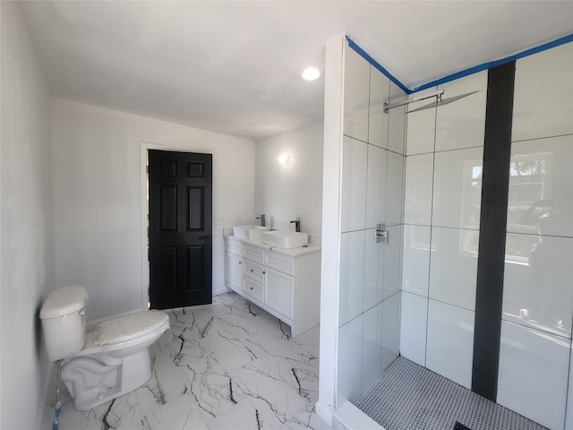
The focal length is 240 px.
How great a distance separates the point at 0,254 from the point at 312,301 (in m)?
2.18

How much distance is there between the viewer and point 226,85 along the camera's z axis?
6.06 feet

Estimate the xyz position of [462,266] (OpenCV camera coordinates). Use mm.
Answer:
(1198, 351, 1627)

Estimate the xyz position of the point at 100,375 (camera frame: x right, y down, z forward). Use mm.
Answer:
(-1257, 1088, 1616)

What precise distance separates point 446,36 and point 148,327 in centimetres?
251

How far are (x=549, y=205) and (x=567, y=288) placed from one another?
45 centimetres

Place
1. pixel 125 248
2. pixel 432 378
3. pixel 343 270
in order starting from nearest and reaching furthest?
pixel 343 270
pixel 432 378
pixel 125 248

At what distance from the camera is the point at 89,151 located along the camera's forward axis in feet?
7.75

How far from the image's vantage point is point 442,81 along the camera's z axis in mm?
1665

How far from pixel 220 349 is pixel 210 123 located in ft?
7.78

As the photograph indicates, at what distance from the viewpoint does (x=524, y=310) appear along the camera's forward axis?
4.60ft

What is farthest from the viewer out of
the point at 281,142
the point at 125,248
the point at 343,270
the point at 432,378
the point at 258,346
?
the point at 281,142

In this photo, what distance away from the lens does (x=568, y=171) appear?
4.12ft

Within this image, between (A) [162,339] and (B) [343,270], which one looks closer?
(B) [343,270]

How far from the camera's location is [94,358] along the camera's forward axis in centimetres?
159

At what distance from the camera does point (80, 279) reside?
236 centimetres

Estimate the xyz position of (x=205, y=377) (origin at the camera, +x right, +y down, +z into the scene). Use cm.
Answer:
(-60, 120, 177)

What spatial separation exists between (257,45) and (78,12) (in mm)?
867

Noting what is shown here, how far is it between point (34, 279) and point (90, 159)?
4.74 feet

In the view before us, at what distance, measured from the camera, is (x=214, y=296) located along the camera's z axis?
323 centimetres

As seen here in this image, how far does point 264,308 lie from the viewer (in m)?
2.61

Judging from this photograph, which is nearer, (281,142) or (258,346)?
(258,346)
